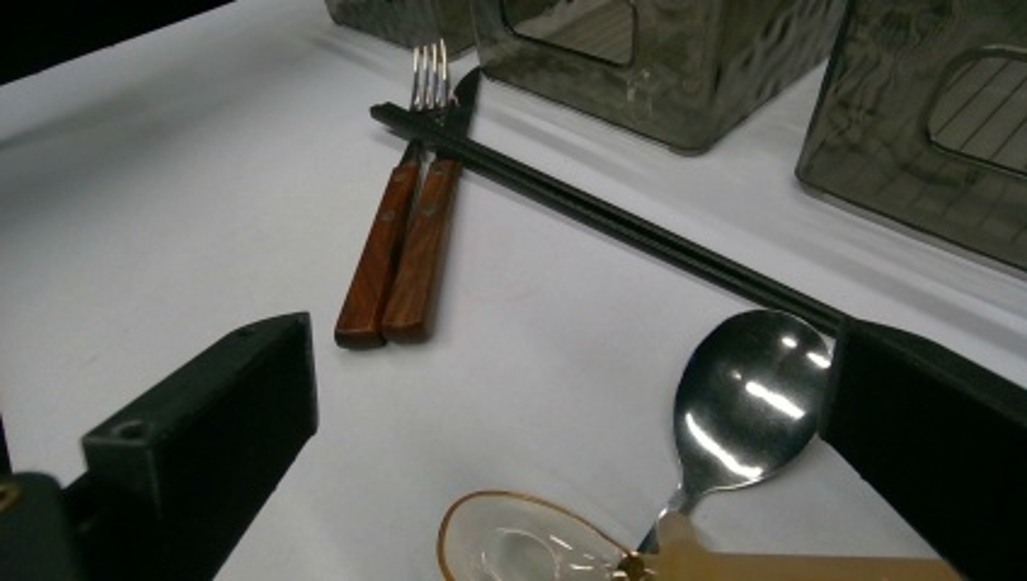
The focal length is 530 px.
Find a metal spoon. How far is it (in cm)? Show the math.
Position in the image: (742, 405)
Edges: (727, 486), (769, 312)
Apparent span = sqrt((769 - 727)^2 + (486 - 312)^2) = 179 px
Real span: about 4.8 cm
Distance from the camera = focal length * real span / apparent span = 530 * 4.8 / 179 = 14.2 cm
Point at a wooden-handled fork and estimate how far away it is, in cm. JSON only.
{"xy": [391, 228], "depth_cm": 20.9}
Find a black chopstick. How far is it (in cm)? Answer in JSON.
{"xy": [606, 219], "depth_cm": 20.1}
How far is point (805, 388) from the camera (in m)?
0.134
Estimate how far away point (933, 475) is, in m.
0.071
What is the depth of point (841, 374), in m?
0.085
